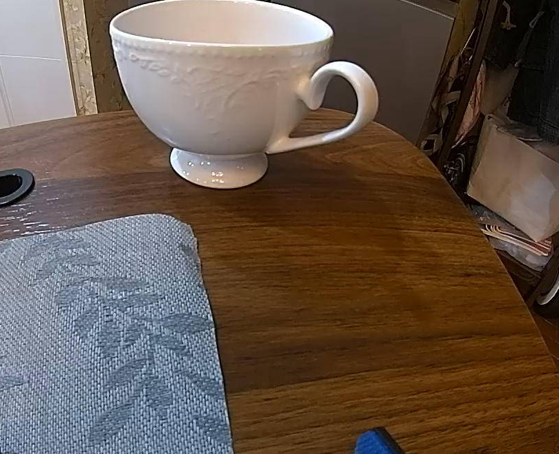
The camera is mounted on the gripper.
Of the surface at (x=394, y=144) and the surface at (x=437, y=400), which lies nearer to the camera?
the surface at (x=437, y=400)
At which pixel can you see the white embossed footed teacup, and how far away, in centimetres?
(x=224, y=84), 13.3 cm
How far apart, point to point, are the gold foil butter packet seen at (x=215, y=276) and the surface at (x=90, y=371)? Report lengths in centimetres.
gold foil butter packet not found
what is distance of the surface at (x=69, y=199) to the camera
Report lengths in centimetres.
16.7 cm
